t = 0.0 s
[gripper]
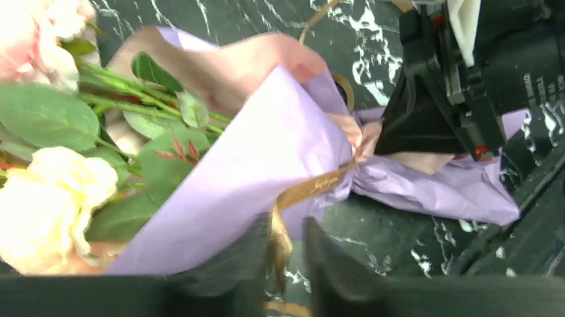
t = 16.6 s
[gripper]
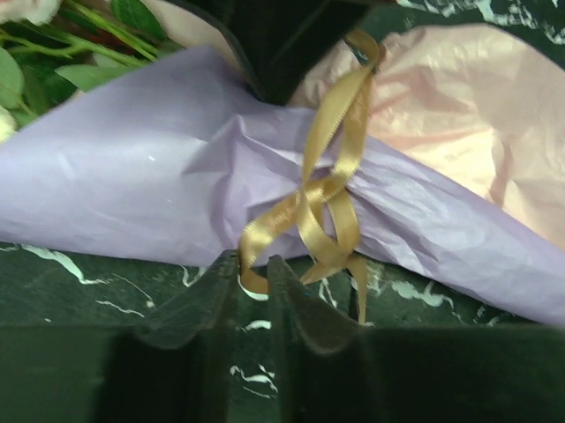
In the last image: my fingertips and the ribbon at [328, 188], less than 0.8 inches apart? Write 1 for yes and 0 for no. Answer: 0
